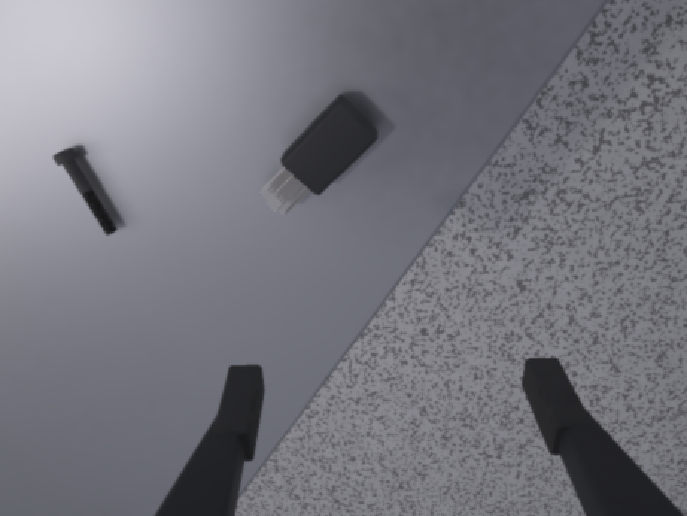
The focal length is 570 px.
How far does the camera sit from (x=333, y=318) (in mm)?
238

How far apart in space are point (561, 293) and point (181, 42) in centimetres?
116.3

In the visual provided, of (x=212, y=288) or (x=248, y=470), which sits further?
(x=248, y=470)

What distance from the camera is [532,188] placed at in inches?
43.66

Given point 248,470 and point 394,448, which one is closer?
point 248,470

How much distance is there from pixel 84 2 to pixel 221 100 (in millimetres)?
52

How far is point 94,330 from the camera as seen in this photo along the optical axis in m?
0.25

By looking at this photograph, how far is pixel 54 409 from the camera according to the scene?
27.5 cm

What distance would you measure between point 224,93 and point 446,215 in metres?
0.09

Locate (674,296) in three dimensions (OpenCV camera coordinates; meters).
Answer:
(0.693, 0.079, 1.207)

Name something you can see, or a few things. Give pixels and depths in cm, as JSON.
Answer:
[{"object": "bolt", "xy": [84, 188], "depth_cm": 20.9}, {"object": "plug", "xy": [319, 154], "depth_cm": 19.1}]

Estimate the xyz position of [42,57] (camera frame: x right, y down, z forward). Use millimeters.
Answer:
(-102, -68, 192)

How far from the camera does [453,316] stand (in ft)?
4.16

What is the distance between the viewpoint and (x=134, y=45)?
18.9 centimetres

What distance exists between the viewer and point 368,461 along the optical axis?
4.951 ft

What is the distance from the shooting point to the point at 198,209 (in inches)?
8.55

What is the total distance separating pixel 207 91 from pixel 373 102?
57mm

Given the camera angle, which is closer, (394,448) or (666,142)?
(666,142)
